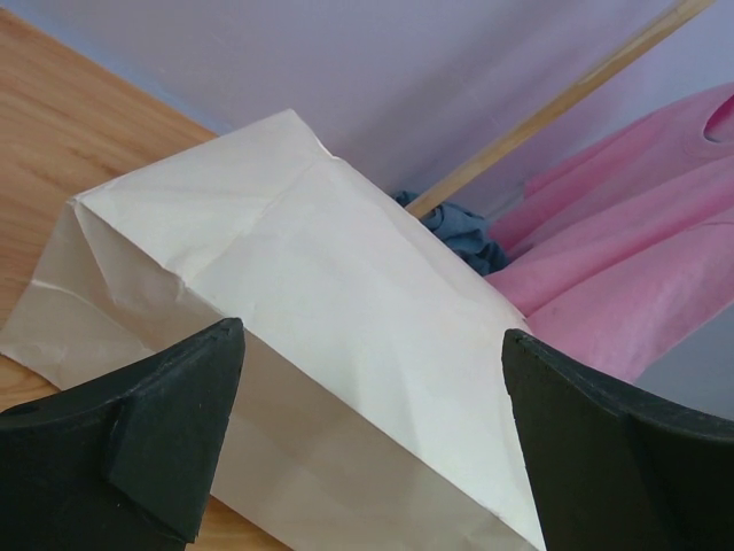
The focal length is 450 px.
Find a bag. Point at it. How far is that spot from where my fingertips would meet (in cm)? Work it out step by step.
Where the fingertips would meet: at (371, 335), depth ~ 14.9 cm
Bag: at (371, 439), depth ~ 21.2 cm
Ahead = object depth - fingertip depth = 21.2 - 14.9 = 6.3 cm
Right of the fingertips ~ -0.1 cm
Down from the fingertips ~ 5.7 cm
Distance = sqrt(ahead**2 + right**2 + down**2) = sqrt(6.3**2 + (-0.1)**2 + 5.7**2) = 8.5 cm
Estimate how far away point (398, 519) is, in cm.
23.7
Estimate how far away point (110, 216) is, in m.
0.181
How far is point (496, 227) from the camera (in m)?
0.734
